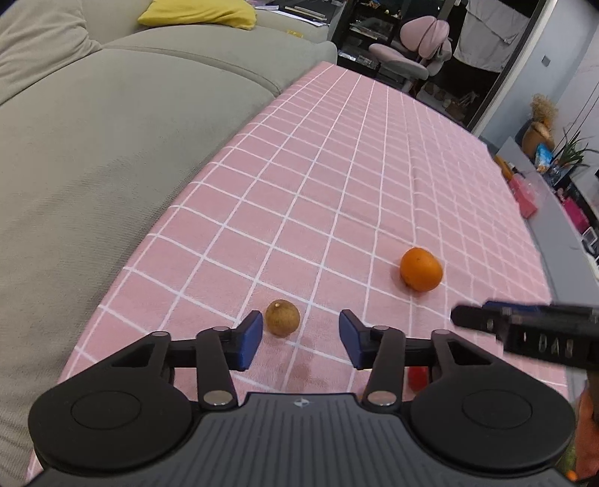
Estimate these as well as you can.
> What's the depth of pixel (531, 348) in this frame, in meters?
about 0.105 meters
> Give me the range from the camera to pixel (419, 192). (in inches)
about 15.1 inches
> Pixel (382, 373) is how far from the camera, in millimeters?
about 71 millimeters
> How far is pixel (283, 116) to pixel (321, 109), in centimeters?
about 10.1 centimeters
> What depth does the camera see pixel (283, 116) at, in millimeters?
about 404 millimeters
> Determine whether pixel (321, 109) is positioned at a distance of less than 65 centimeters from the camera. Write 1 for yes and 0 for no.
1
